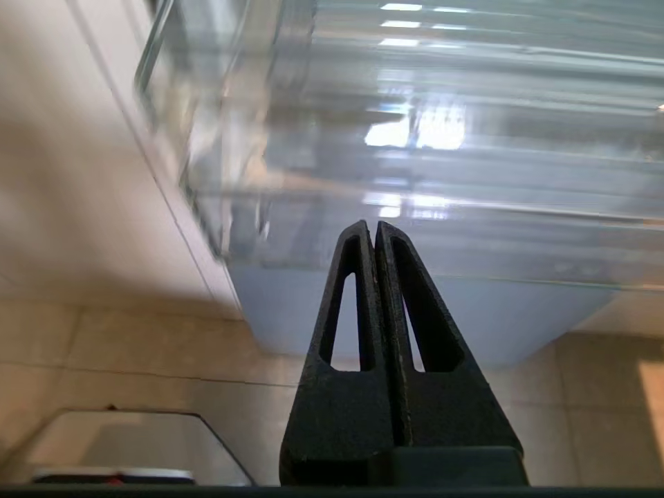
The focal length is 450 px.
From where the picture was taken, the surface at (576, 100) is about 44 cm away.
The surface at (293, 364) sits 106 cm from the camera.
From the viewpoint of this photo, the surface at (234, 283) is 71 cm away.
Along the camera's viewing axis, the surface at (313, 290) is 73 cm out.
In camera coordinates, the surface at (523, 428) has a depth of 100 cm.
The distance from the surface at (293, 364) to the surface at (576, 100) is 82 cm.
